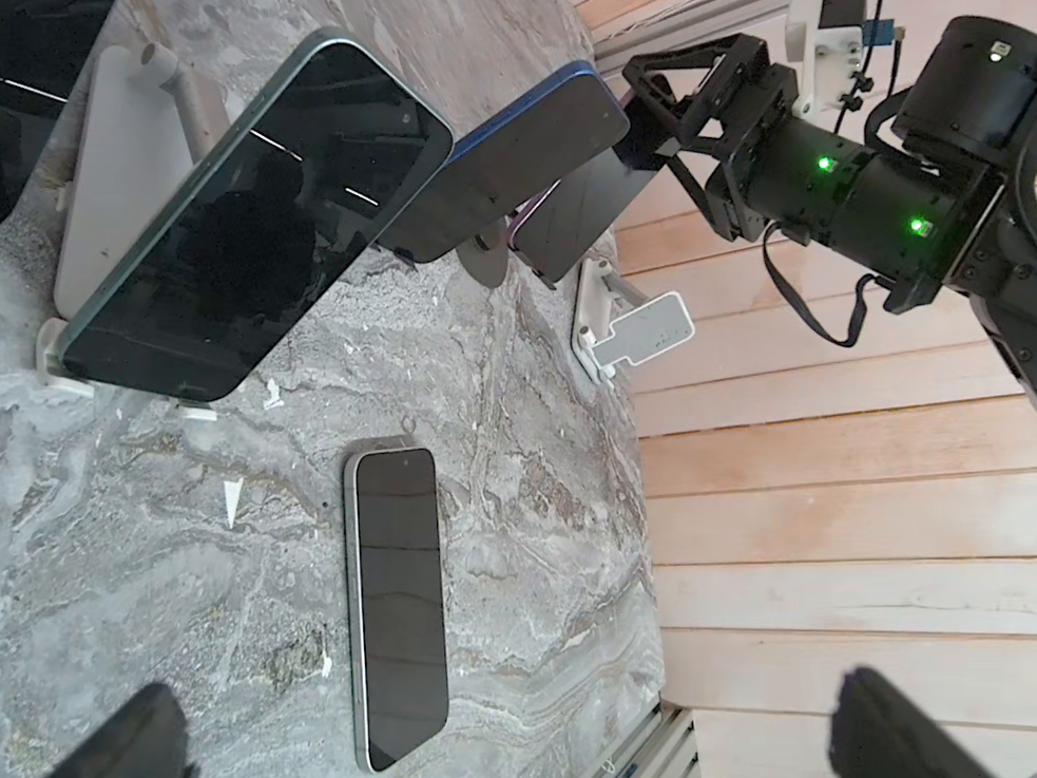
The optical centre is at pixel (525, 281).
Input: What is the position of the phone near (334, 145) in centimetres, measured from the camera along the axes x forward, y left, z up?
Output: (23.6, 5.8, 5.1)
